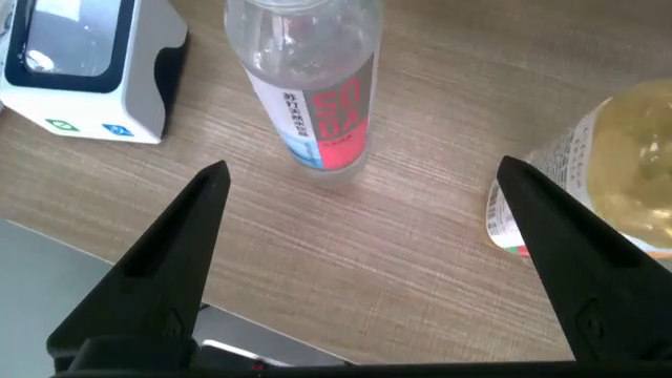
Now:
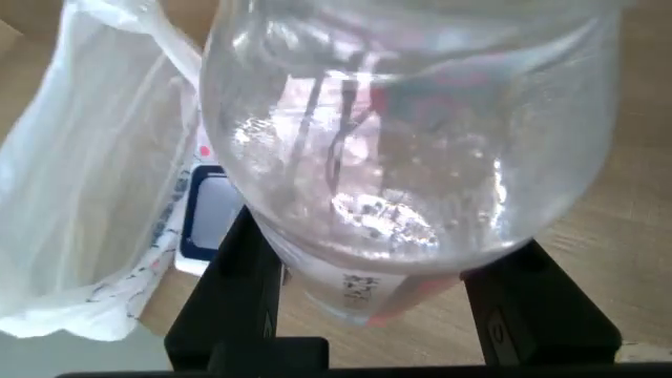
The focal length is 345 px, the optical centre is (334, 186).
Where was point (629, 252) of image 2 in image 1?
[518, 89]
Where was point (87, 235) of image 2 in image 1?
out of view
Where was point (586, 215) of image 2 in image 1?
[486, 58]
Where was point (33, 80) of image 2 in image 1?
out of view
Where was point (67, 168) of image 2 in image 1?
out of view
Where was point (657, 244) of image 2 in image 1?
[541, 82]
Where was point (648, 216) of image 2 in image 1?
[536, 59]
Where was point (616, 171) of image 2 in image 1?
[515, 19]
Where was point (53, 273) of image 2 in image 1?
out of view
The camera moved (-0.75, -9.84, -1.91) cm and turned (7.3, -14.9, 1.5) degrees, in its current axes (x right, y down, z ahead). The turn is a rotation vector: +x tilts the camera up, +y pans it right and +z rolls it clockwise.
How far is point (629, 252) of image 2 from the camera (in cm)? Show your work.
Match in image 1: (518, 89)
Lens distortion: small
Without the rotation = (518, 89) rotated by (-7.3, 14.9, -1.5) degrees = (644, 114)
Parallax in y = 114 - 252 = -138 px
Pixels from centre = 114 - 186 = -72 px
Depth = (focal length · move down - pixels from centre · move ahead) / parallax = (345 · (-9.84) - (-72) · (-1.91)) / (-138) = (-3394.8 - 137.52) / (-138) = -3532.32 / (-138) = 25.6 cm
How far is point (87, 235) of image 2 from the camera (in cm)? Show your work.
Match in image 1: out of view, so can't triangulate
Estimated depth ≈ 38.6 cm
